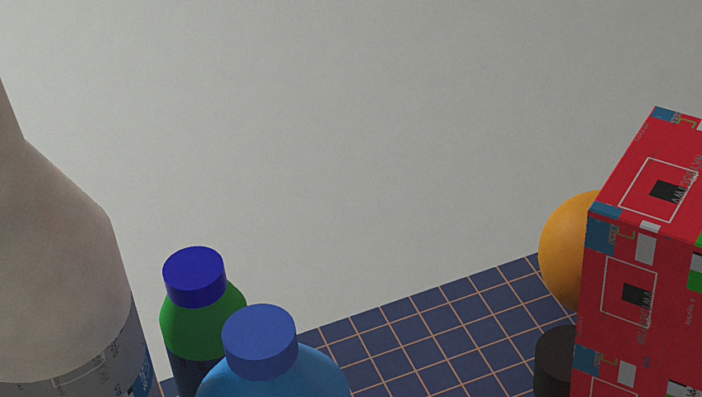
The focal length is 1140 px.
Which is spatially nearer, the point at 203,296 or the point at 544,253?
the point at 203,296

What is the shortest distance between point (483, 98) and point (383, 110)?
19.0 cm

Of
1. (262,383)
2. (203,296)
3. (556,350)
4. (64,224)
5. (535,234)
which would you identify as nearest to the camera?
(64,224)

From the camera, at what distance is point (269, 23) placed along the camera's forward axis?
7.834ft

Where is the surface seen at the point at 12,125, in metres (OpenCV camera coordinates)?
(-0.122, -0.026, 0.412)

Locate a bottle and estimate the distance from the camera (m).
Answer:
(195, 313), 0.556 m

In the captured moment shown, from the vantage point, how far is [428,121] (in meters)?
2.113

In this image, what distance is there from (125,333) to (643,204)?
0.216 m

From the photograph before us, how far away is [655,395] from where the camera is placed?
481mm

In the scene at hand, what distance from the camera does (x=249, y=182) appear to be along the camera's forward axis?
79.54 inches

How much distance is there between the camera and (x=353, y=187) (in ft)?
6.536

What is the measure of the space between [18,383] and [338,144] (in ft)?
5.378

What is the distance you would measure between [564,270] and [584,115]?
1.518 meters

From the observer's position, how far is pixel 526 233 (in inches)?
73.98

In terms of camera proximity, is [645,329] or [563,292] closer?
[645,329]

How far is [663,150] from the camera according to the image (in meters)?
0.457

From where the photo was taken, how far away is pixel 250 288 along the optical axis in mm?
1830

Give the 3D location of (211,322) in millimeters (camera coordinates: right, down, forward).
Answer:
(-68, 60, 559)
